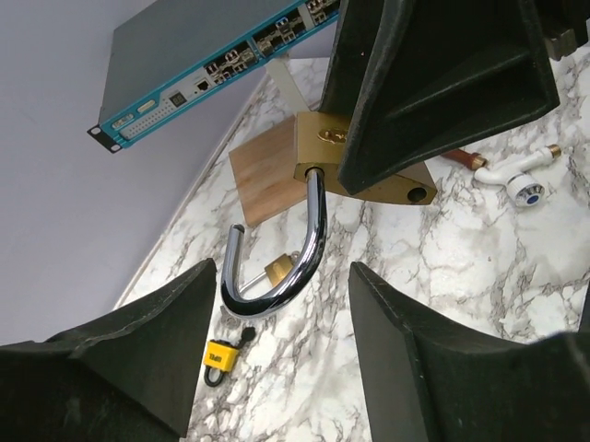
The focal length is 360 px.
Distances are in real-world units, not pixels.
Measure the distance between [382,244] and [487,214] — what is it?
0.154m

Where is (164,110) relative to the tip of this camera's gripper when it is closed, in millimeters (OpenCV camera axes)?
(-159, -162, 296)

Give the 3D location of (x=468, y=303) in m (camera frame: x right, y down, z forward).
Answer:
(0.220, 0.100, 0.460)

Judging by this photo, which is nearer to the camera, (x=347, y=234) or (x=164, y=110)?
(x=164, y=110)

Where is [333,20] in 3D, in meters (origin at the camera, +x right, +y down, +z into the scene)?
(0.041, -0.236, 0.412)

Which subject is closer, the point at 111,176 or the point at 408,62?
the point at 408,62

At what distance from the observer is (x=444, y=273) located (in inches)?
19.41

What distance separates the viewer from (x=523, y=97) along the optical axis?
4.78 inches

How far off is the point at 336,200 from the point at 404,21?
529 millimetres

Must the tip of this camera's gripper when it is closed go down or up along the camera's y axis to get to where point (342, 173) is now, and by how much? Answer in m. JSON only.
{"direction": "up", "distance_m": 0.040}

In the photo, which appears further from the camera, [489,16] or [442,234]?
[442,234]

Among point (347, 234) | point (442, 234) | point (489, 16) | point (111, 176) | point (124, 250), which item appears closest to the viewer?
point (489, 16)

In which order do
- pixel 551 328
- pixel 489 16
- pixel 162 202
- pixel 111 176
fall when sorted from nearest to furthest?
pixel 489 16 < pixel 551 328 < pixel 111 176 < pixel 162 202

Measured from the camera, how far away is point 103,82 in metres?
0.627

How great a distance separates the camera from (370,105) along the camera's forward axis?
12.7 cm

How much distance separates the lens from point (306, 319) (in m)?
0.540

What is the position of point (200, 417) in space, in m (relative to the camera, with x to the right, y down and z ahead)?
(-0.024, 0.047, 0.088)

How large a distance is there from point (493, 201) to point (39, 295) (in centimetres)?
74.9

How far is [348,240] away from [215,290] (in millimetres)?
484

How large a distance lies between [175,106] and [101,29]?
306 millimetres

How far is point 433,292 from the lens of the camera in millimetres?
486

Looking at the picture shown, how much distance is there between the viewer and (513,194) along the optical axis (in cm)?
48.3

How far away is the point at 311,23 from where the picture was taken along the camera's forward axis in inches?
16.20

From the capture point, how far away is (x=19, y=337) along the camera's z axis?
604mm

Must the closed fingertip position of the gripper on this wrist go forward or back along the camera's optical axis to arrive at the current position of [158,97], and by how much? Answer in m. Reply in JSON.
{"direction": "forward", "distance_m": 0.282}

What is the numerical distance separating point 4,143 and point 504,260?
28.78 inches

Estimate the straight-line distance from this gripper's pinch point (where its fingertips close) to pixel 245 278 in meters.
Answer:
0.490
